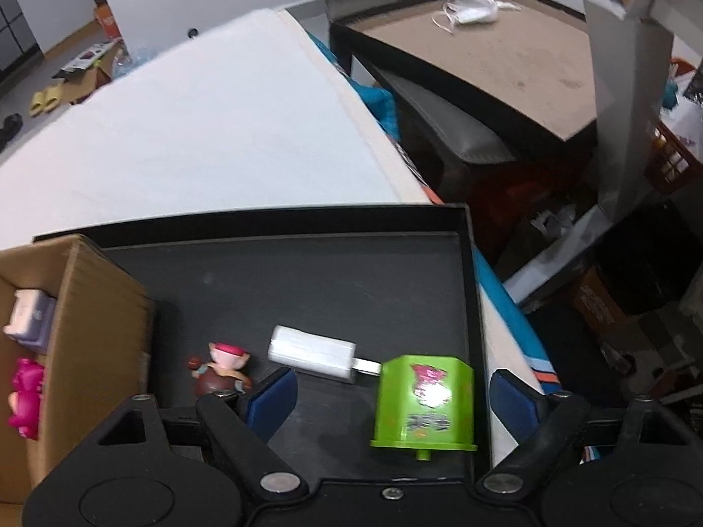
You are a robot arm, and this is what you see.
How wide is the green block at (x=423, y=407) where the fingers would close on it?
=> 52 mm
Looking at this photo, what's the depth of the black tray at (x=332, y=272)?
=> 260 mm
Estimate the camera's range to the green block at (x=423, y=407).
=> 181 mm
